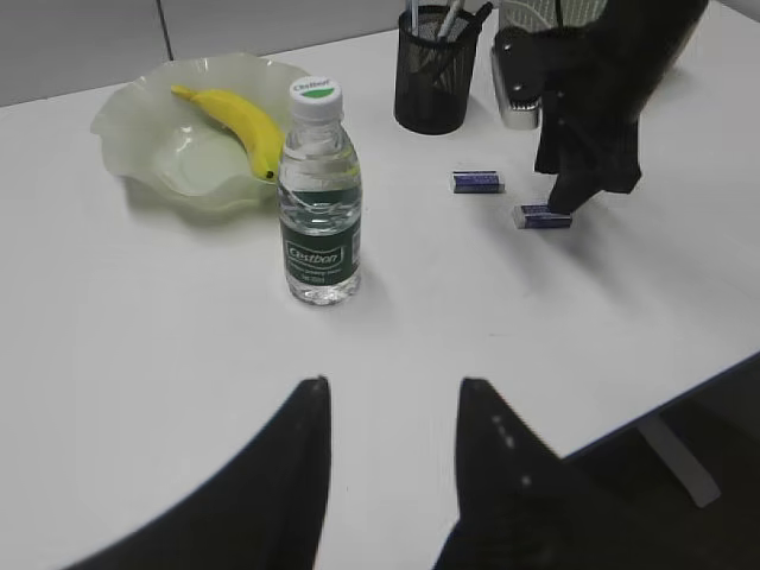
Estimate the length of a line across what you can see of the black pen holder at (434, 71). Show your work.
Physical size ~ 7.4 cm
Edge pixels: (397, 67), (472, 72)
Apparent size = sqrt((472 - 397)**2 + (72 - 67)**2) = 75 px
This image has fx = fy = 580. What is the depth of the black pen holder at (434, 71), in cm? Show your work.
Depth = focal length * physical size / apparent size = 580 * 7.4 / 75 = 57.2 cm
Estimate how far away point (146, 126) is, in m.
0.548
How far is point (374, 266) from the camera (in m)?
0.479
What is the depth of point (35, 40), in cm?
58.0
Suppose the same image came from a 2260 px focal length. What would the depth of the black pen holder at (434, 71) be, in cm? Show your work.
Depth = focal length * physical size / apparent size = 2260 * 7.4 / 75 = 223.0 cm
